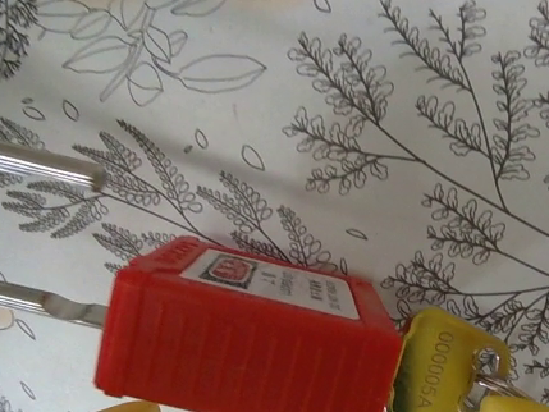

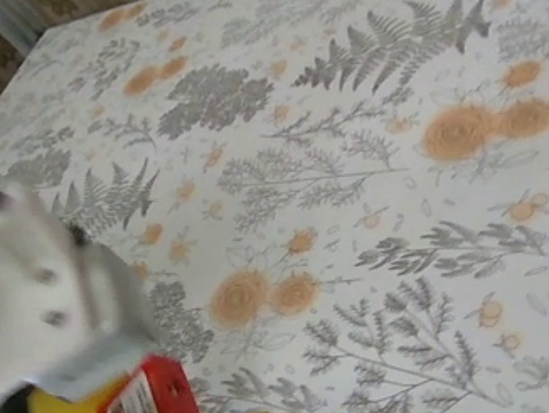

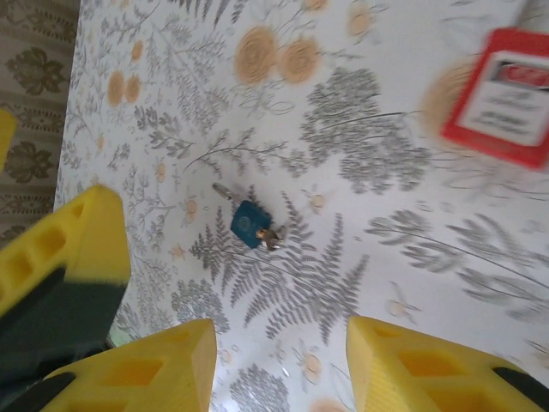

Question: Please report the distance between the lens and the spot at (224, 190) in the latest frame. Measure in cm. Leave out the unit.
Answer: 25.7

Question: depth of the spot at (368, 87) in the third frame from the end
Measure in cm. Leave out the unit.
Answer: 10.9

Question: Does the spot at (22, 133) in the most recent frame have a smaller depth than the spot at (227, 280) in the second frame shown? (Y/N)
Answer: N

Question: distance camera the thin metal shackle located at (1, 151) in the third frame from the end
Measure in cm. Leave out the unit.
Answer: 12.4

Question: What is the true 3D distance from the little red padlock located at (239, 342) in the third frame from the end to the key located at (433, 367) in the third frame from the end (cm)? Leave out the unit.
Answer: 5.0

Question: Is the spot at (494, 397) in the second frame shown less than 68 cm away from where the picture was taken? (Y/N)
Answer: Y

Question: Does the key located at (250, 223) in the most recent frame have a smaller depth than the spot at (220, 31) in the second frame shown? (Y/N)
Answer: Y

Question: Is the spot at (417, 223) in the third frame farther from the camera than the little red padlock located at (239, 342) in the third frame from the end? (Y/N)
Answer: Y

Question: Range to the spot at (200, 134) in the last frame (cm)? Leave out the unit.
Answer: 27.6

